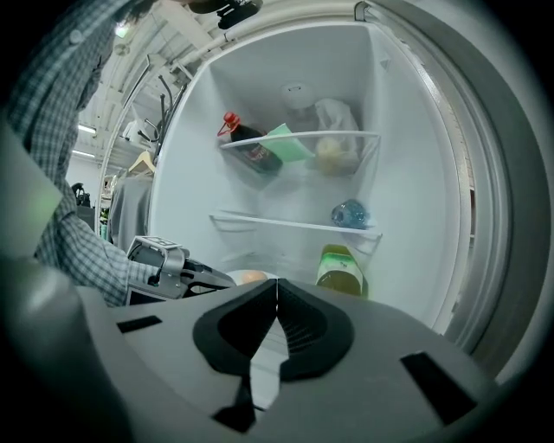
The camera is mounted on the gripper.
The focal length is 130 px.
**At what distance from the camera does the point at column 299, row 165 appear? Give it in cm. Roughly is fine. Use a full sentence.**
From the look of it, the point at column 299, row 165 is 53 cm from the camera.

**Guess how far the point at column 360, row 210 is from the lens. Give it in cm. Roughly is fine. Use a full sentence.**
Relative to the camera, the point at column 360, row 210 sits at a depth of 28 cm.

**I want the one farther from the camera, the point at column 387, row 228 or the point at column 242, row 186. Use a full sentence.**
Between the point at column 387, row 228 and the point at column 242, row 186, the one lying at greater depth is the point at column 242, row 186.

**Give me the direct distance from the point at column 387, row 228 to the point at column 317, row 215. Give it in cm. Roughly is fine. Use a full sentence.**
The Euclidean distance from the point at column 387, row 228 to the point at column 317, row 215 measures 32 cm.

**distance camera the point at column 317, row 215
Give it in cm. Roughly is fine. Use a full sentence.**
The camera sees the point at column 317, row 215 at a depth of 50 cm.

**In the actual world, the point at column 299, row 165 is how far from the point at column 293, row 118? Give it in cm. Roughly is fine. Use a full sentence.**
The real-world distance between the point at column 299, row 165 and the point at column 293, row 118 is approximately 19 cm.

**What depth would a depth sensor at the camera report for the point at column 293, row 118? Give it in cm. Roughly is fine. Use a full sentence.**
The image puts the point at column 293, row 118 at a depth of 42 cm.

